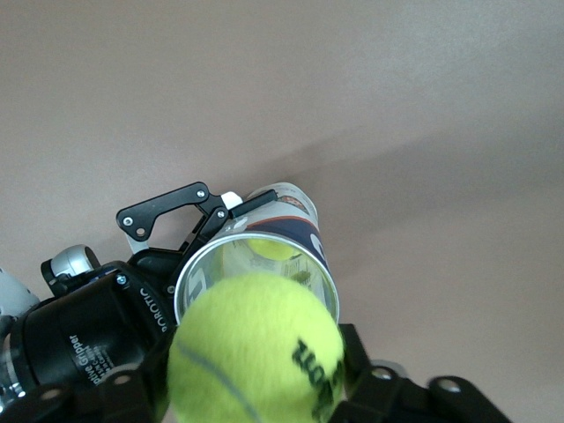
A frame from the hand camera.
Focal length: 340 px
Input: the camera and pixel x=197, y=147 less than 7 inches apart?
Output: Nope
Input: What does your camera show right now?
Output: A yellow-green tennis ball is close to the camera in front of the open end of a clear tube, with a black robot gripper beside the tube and a plain beige surface behind.
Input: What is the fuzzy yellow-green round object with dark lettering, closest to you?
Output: A tennis ball.
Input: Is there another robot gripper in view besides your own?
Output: Yes, a black robot gripper can be seen on the left.
